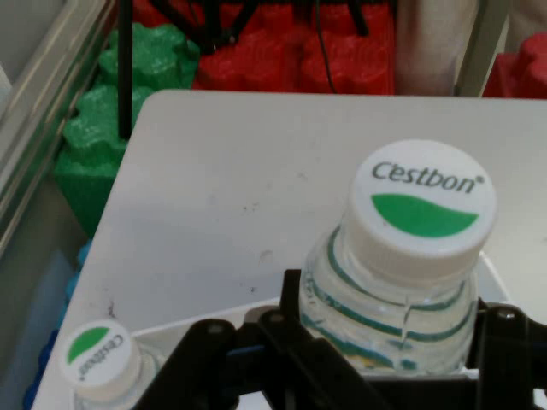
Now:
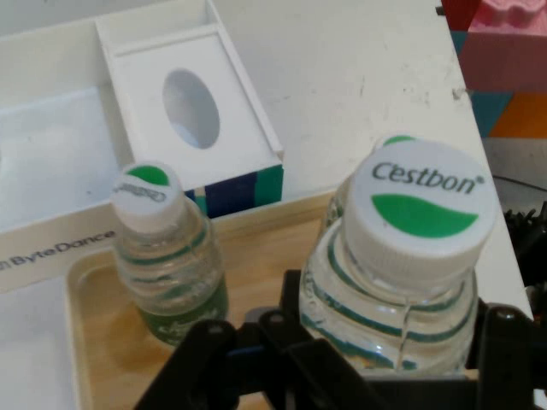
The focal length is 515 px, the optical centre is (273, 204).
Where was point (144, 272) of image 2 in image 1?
out of view
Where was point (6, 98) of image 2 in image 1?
hidden
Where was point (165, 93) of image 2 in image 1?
out of view
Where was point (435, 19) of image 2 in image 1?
out of view
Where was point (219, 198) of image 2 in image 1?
out of view
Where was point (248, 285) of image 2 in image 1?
out of view
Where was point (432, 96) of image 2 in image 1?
out of view
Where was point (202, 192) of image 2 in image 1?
out of view
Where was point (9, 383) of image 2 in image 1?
out of view
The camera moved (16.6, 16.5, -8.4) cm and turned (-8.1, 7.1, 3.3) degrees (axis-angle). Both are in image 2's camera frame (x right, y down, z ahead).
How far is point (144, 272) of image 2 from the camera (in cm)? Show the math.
Same point in image 1: out of view, so can't triangulate
Estimated depth: about 26.5 cm
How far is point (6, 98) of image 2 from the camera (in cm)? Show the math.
Same point in image 1: hidden, so can't triangulate
Estimated depth: about 49.2 cm
